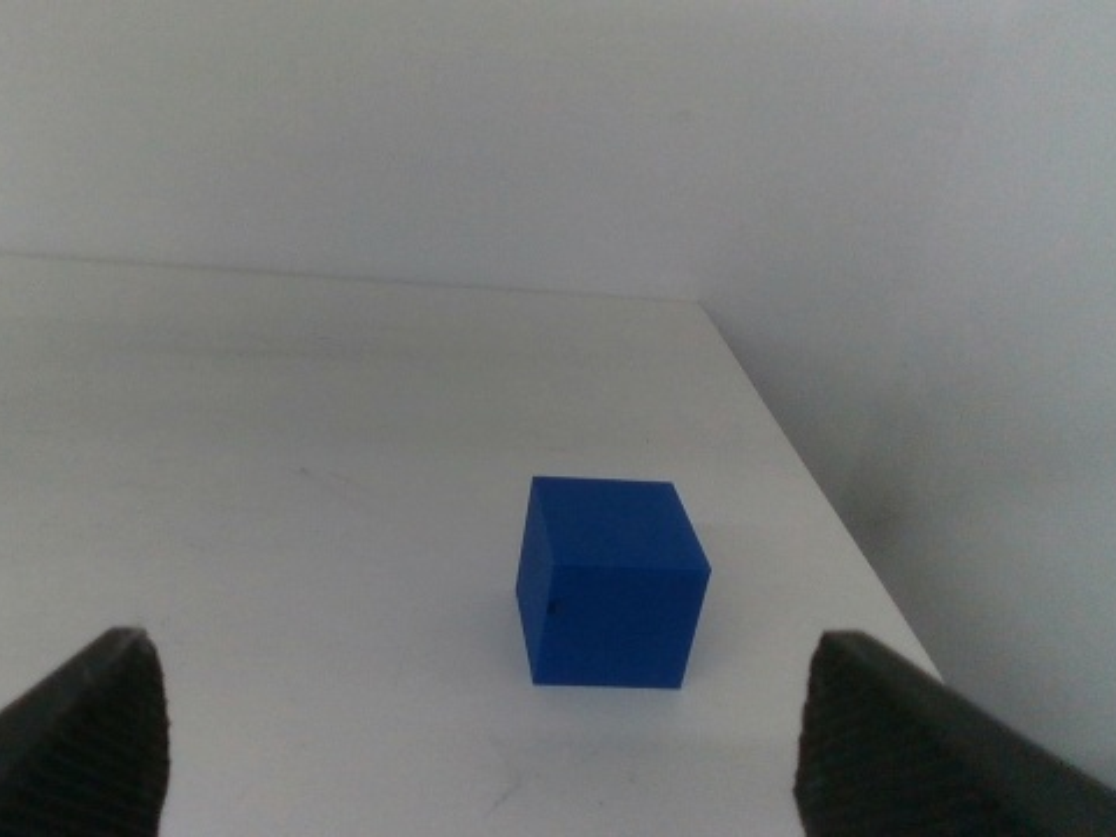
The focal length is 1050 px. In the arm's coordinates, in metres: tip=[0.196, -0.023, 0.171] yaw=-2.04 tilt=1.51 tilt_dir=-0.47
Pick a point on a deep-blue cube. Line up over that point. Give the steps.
Deep-blue cube: at (612, 568)
Where the gripper would land: below the picture
Error right in the picture: about 0.053 m
Error up in the picture: about 0.181 m
Picture right, in the arm's axes = (cos(yaw), sin(yaw)) = (cos(-2.04), sin(-2.04)) = (-0.452, -0.892)
Picture up, in the arm's axes = (-sin(yaw), cos(yaw)) = (0.892, -0.452)
Move = error right * picture right + error up * picture up = 0.053 * (-0.452, -0.892) + 0.181 * (0.892, -0.452) = (0.137, -0.129) m
Goal = tip + move = (0.196, -0.023) + (0.137, -0.129) = (0.333, -0.152) m
Distance to move = sqrt(0.137^2 + (-0.129)^2) = 0.188 m
Lined up already (within 0.02 m)? 0.188 >= 0.02, so no
